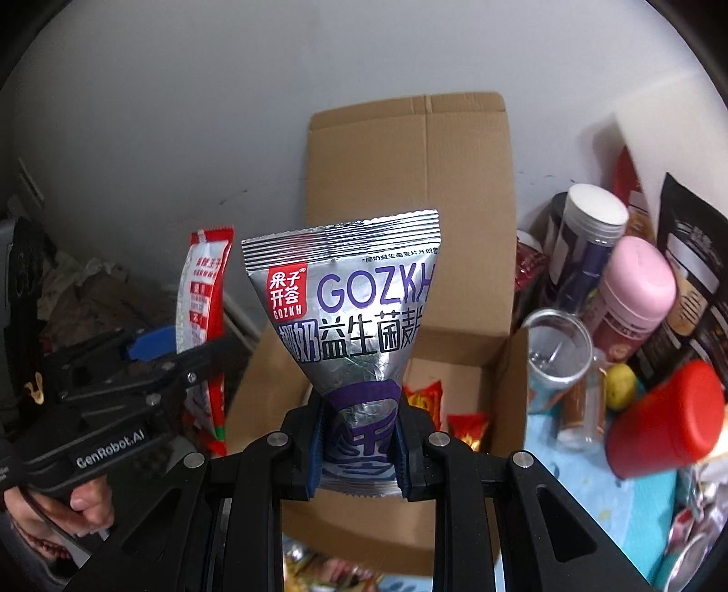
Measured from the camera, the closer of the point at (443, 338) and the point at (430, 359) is the point at (443, 338).
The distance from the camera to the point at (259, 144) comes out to 33.4 cm.
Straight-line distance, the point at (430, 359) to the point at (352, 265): 28.1 cm.
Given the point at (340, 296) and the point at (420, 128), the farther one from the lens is the point at (420, 128).
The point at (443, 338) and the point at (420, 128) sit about 22.0 cm from each other.
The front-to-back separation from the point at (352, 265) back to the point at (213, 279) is 5.0 cm.
